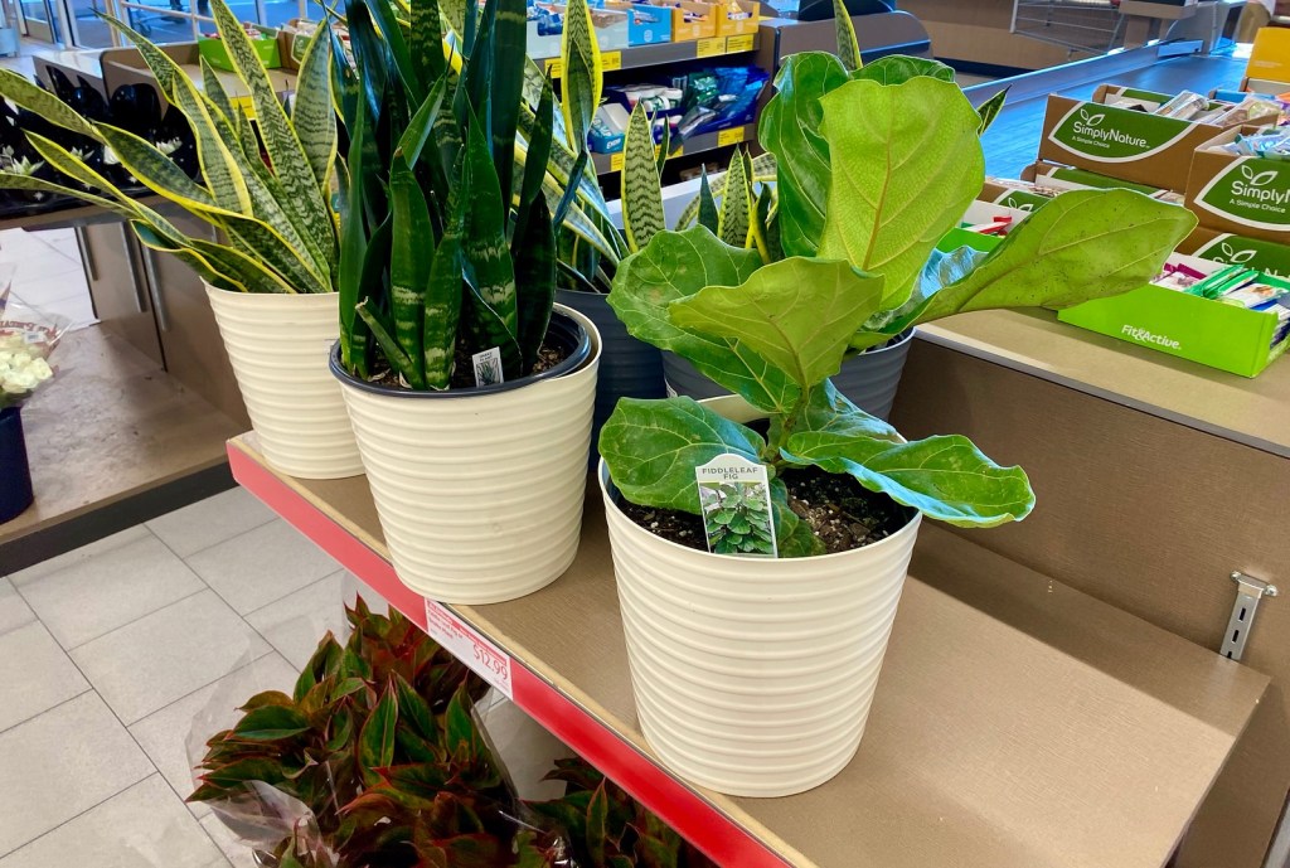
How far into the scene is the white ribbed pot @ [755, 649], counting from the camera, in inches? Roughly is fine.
Its depth is about 29 in.
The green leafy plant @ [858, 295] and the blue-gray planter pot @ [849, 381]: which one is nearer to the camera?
The green leafy plant, it seems.
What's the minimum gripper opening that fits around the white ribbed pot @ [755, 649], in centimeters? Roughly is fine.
Roughly 19 cm.
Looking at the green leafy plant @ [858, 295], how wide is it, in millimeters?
roughly 305 mm
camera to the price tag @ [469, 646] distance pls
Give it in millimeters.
The camera is 970 mm from the price tag @ [469, 646].
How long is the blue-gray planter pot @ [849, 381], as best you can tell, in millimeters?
Maybe 156 mm.
